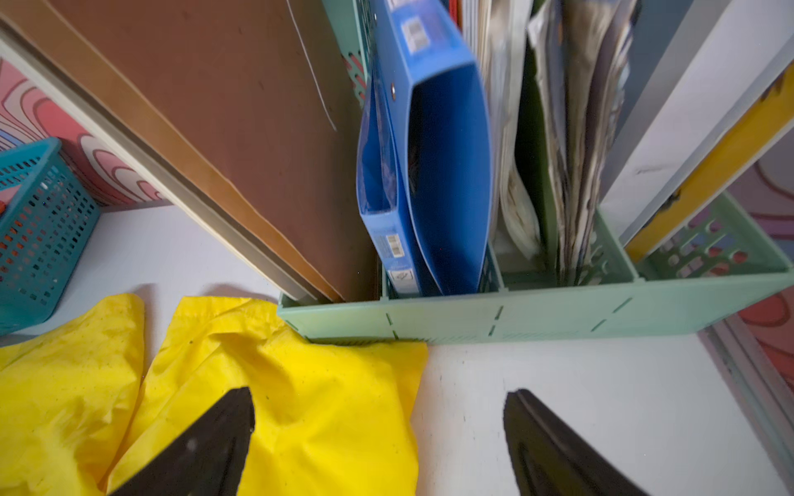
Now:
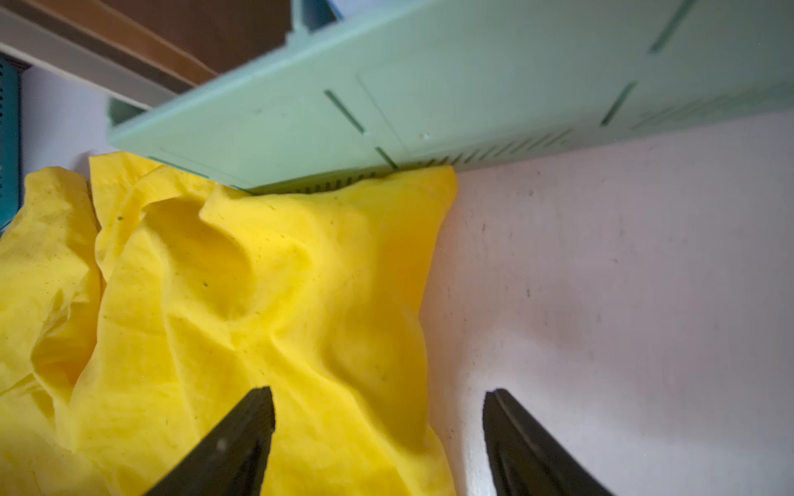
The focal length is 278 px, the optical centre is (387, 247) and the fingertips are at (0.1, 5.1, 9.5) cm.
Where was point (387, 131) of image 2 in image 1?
[401, 326]
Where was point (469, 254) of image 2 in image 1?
[433, 393]
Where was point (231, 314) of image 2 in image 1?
[283, 421]
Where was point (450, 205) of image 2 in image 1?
[425, 363]
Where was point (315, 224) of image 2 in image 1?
[360, 365]
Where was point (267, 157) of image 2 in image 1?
[339, 327]
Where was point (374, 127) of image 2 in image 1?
[397, 324]
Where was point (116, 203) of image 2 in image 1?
[188, 330]
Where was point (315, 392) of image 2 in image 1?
[334, 486]
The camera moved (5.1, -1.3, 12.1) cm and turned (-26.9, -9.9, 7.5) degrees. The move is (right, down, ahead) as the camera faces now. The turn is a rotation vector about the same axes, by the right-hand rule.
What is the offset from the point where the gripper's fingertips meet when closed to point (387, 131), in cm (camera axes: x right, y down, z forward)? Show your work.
Same point in image 1: (401, 326)
Lens distortion: small
Without the rotation = (401, 326) rotated by (26.9, 9.9, -7.5) degrees = (452, 187)
Parallax in x = 452 − 387 = 65 px
Pixels from centre = 452 − 387 = 65 px
Depth = (focal length × move right − pixels from centre × move ahead) / parallax = (278 × 5.1 − 65 × 12.1) / 65 = (1417.8 − 786.5) / 65 = 631.3 / 65 = 9.7 cm
Right of the camera ≈ 0.0 cm
Down from the camera ≈ -3.8 cm
From the fingertips = (right, down, depth) − fingertips = (0.0, -3.8, 9.7) − (0.1, 5.1, 9.5) = (-0.1, -8.9, 0.2) cm
Would closing now pinch that exact spot? no
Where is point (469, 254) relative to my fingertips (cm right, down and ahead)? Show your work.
Same point in image 1: (433, 393)
Lens distortion: small
Without the rotation = (433, 393) rotated by (26.9, 9.9, -7.5) degrees = (486, 244)
Parallax in x = 486 − 469 = 17 px
Pixels from centre = 486 − 387 = 99 px
Depth = (focal length × move right − pixels from centre × move ahead) / parallax = (278 × 5.1 − 99 × 12.1) / 17 = (1417.8 − 1197.9) / 17 = 219.9 / 17 = 12.9 cm
Right of the camera = (x − centre x) × depth / focal length = (469 − 387) × 12.9 / 278 = 3.8 cm
Down from the camera = (y − centre y) × depth / focal length = (254 − 247) × 12.9 / 278 = 0.3 cm
From the fingertips = (right, down, depth) − fingertips = (3.8, 0.3, 12.9) − (0.1, 5.1, 9.5) = (3.7, -4.8, 3.4) cm
Would closing now pinch that exact spot? no
